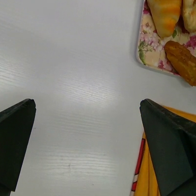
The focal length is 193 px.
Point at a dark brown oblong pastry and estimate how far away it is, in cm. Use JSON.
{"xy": [185, 63], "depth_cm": 36.6}
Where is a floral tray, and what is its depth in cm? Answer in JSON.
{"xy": [148, 48], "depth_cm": 37.1}
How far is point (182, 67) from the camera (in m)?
0.369
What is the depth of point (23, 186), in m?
0.272
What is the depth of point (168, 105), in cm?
38.8
